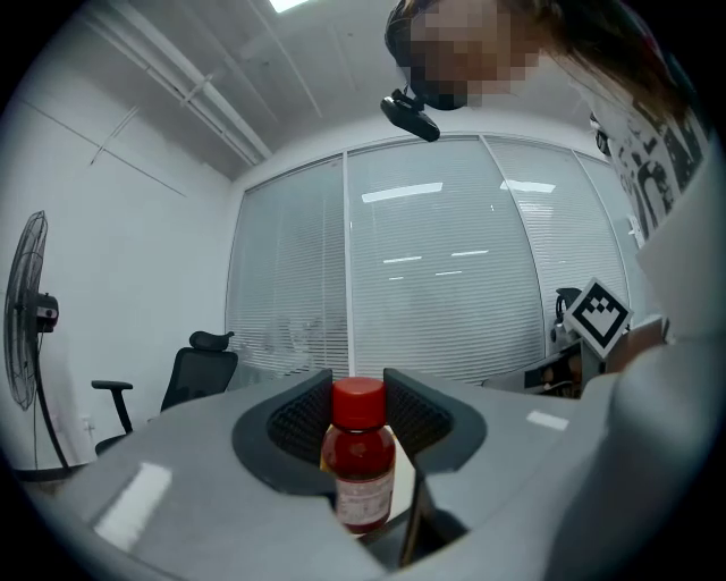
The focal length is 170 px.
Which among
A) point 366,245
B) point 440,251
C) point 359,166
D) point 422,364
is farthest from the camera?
point 359,166

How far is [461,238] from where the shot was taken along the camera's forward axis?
2.927 ft

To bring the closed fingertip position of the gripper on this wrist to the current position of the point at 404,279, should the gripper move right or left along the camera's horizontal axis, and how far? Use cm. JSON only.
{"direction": "right", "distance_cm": 23.4}

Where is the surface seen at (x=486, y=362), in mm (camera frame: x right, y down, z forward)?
(650, 376, 733)

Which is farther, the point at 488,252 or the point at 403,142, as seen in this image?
the point at 403,142

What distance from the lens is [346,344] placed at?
36.58 inches

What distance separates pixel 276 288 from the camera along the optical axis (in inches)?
44.37

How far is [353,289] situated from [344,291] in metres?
0.055

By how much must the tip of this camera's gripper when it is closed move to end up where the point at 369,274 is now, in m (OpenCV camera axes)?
(0.042, -0.147, 0.875)

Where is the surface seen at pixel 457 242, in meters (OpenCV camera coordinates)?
(0.560, -0.277, 0.893)

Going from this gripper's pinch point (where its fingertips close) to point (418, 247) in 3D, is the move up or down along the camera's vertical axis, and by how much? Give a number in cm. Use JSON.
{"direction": "up", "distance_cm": 29.7}

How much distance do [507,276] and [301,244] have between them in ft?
4.317

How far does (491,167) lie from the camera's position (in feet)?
3.009

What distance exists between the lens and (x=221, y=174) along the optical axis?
4.554 feet

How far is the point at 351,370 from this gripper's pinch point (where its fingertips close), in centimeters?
85.5

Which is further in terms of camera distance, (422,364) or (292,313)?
(292,313)

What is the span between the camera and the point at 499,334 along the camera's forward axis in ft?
2.437

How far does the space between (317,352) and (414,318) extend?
1.947 feet

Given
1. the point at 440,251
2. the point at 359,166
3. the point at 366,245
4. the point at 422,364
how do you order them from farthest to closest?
the point at 359,166
the point at 366,245
the point at 440,251
the point at 422,364

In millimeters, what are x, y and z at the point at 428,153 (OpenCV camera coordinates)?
(521, -1053, 1065)

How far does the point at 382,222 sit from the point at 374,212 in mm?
99

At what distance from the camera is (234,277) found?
1.266 m

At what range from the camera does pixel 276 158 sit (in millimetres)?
1485

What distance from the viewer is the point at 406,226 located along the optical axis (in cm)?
98.8

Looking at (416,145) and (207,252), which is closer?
(416,145)

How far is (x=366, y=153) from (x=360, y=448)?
5.414 feet

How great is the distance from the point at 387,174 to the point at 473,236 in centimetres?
74.4
